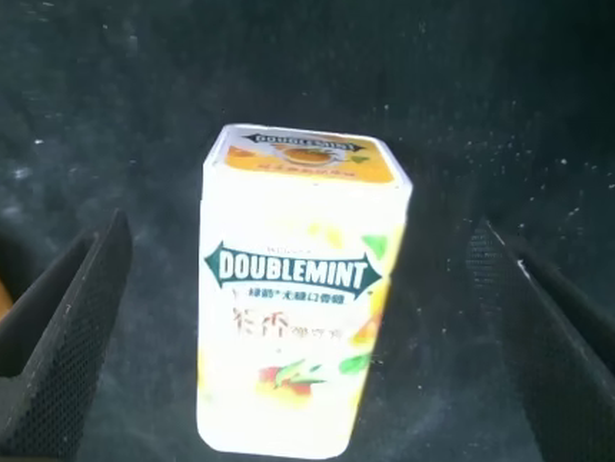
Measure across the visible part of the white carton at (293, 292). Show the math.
Real size ~ 3.8 cm
Endpoints: (198, 284), (385, 301)
Size in pixels = sqrt((385 - 198)**2 + (301 - 284)**2) = 188 px
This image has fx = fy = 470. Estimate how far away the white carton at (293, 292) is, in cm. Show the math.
Depth = focal length * real size / size in pixels = 470 * 3.8 / 188 = 9.5 cm
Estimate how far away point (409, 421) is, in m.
0.17
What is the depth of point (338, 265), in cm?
9.0
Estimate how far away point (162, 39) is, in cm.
11.1
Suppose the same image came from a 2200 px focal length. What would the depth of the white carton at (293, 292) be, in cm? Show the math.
Depth = focal length * real size / size in pixels = 2200 * 3.8 / 188 = 44.5 cm
